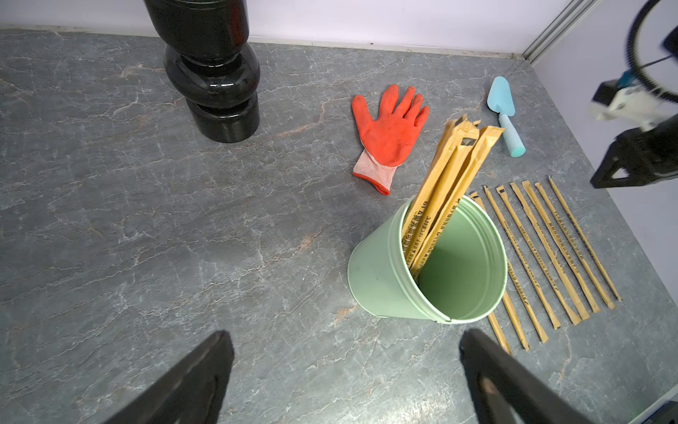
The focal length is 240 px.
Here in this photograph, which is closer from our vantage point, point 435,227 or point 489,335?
point 435,227

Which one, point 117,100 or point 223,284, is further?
point 117,100

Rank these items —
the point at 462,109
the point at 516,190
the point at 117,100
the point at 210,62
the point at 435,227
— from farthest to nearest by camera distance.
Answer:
the point at 462,109, the point at 516,190, the point at 117,100, the point at 210,62, the point at 435,227

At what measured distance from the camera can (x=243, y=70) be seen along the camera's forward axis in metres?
0.28

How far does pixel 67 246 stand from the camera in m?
0.26

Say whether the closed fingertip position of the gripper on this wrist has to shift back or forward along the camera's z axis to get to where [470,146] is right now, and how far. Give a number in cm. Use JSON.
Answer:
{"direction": "forward", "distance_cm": 8.6}

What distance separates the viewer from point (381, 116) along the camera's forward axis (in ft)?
1.43

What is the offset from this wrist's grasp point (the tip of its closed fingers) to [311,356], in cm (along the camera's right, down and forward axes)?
(-3.7, 11.4, 18.8)

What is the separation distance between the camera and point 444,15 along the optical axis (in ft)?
1.71

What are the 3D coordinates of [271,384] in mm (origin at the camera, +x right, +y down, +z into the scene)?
(-79, 182, 264)

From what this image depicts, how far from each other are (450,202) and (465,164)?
3.5 cm

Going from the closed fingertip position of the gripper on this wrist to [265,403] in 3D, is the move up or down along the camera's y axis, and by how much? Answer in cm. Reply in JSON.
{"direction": "down", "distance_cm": 14.7}

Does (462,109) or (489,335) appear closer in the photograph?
(489,335)

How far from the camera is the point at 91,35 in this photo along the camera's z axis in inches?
14.20

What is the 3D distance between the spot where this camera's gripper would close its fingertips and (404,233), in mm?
149

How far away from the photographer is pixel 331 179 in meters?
0.37

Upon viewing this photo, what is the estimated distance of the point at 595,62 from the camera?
545mm

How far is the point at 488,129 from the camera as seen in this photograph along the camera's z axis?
181mm

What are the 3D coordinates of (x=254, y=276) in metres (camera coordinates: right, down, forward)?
(-0.110, 0.079, 0.298)

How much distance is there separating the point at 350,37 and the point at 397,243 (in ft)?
1.59

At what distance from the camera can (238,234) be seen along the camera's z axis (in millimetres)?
311

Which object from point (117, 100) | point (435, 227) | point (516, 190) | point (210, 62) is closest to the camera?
point (435, 227)

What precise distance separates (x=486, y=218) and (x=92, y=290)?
0.41 metres

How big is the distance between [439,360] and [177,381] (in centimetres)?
33.8

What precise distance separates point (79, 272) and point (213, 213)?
0.463ft

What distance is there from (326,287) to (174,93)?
13.88 inches

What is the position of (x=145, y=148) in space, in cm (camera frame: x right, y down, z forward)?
(-26.6, -7.7, 32.1)
